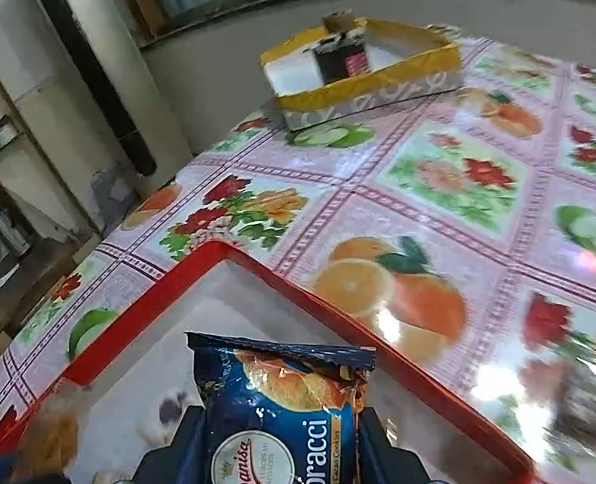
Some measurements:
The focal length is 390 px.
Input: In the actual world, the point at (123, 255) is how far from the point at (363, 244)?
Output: 17.4cm.
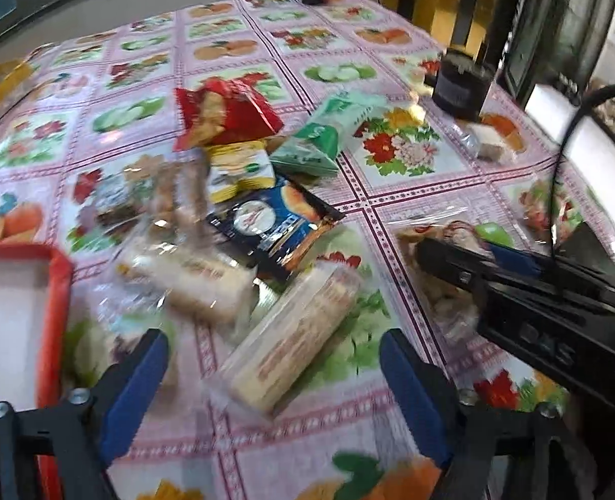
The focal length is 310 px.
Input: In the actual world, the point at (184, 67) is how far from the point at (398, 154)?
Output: 27.6cm.
